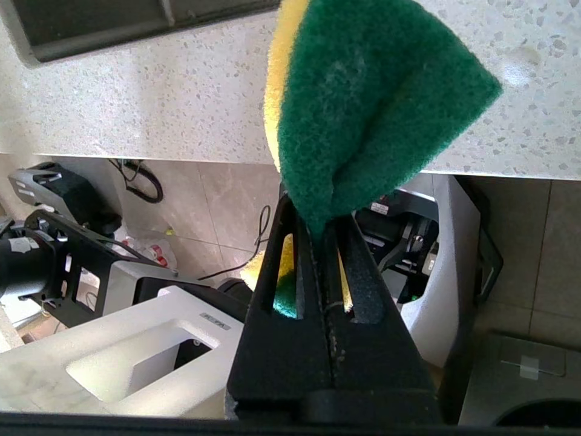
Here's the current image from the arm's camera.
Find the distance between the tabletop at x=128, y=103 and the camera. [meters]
0.349 m

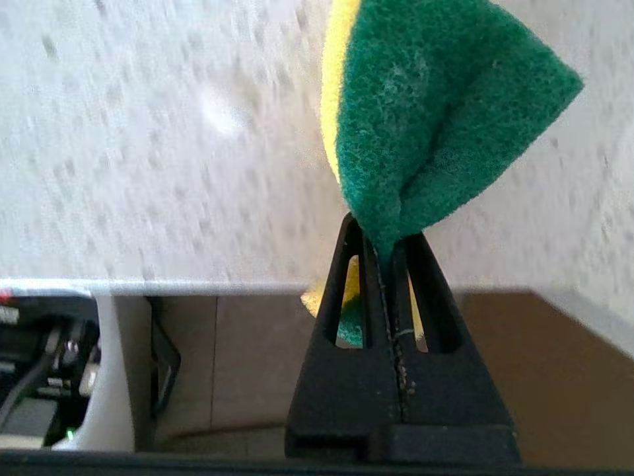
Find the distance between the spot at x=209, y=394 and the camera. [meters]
1.115 m

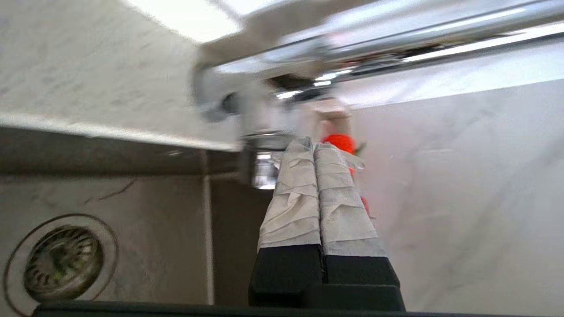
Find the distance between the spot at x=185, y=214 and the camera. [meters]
0.493 m

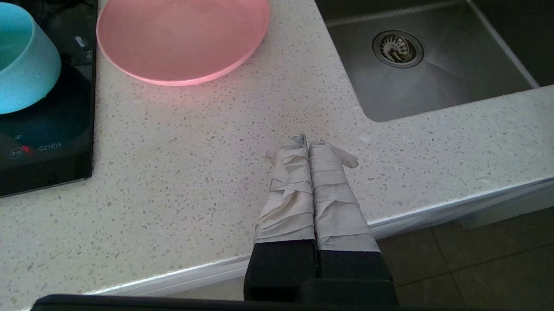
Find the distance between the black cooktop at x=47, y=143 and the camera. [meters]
0.285 m

